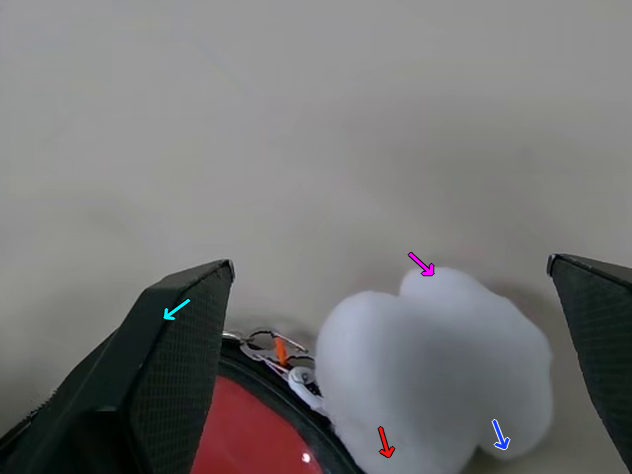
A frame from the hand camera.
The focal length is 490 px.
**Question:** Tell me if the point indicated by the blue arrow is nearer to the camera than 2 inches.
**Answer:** No.

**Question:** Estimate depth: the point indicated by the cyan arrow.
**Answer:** 2.8 inches.

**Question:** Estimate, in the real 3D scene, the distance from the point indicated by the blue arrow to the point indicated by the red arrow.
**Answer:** 1.1 inches.

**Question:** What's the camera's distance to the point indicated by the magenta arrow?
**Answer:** 5.2 inches.

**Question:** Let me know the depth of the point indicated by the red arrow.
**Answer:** 4.2 inches.

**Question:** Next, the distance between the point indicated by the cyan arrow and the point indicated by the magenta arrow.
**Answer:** 3.1 inches.

